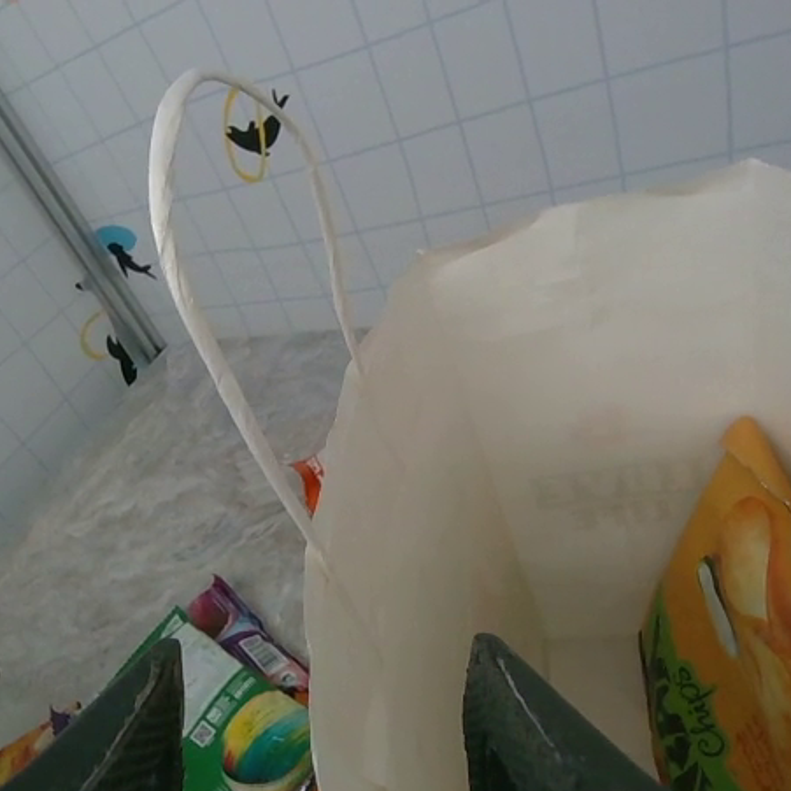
If I tell you to grab whichever is farther right in the image, which do you take, the yellow-orange snack at (749,655) or the purple packet at (246,635)?

the yellow-orange snack

Trimming one side off the image so that the yellow-orange snack at (749,655) is cut out, which side goes, the right or left?

right

Should a rope on the purple packet at (246,635) be pulled leftwards to centre it in the frame?

no

